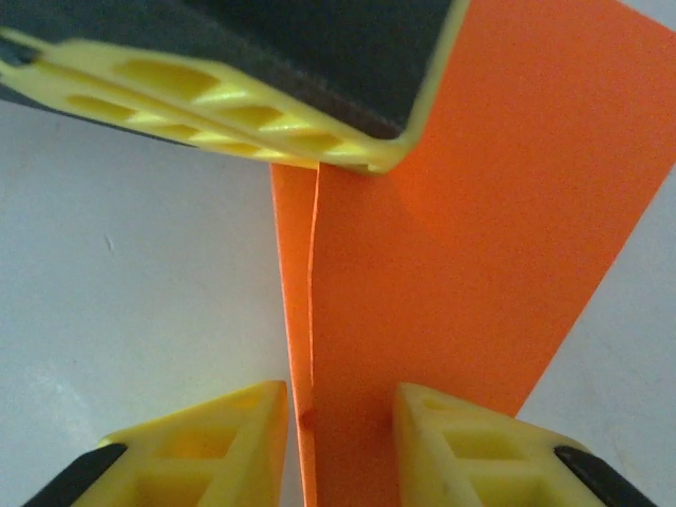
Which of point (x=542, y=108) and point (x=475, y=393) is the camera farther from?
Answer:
point (x=542, y=108)
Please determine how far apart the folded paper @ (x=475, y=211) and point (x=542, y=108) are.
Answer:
4.0 centimetres
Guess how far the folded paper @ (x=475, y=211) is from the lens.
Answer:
11.0 centimetres
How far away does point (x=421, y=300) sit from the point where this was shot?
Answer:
10.3 centimetres
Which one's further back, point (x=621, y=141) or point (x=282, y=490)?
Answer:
point (x=621, y=141)
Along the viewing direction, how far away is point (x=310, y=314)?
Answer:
10.1 centimetres
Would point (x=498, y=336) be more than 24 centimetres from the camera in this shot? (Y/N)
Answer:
N
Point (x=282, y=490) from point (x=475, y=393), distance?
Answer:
5.1 centimetres
